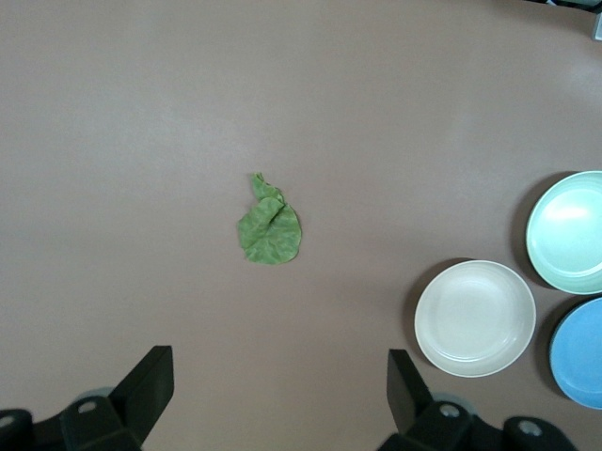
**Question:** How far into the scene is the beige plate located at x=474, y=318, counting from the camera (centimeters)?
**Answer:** 60.8 centimeters

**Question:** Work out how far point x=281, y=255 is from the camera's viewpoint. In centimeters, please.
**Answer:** 59.6 centimeters

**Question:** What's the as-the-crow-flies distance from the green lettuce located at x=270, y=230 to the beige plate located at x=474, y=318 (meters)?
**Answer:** 0.371 meters

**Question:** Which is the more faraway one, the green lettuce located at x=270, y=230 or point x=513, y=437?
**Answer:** the green lettuce located at x=270, y=230

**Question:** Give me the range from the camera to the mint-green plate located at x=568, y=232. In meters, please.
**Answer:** 0.589 meters

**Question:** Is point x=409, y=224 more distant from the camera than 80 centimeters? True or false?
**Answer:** false

